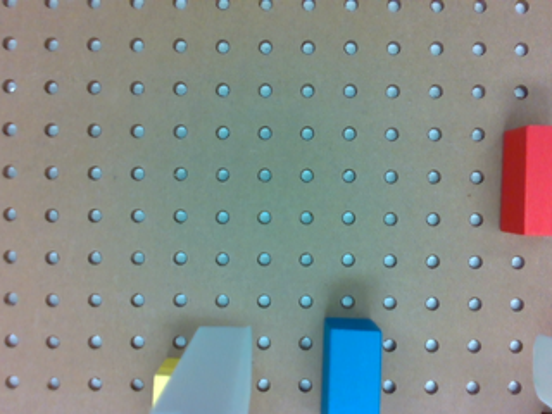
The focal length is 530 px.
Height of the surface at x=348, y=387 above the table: 3.1 centimetres
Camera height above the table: 31.2 centimetres
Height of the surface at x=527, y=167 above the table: 3.1 centimetres
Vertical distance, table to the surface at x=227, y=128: 0.0 centimetres
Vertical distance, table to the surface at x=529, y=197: 3.0 centimetres
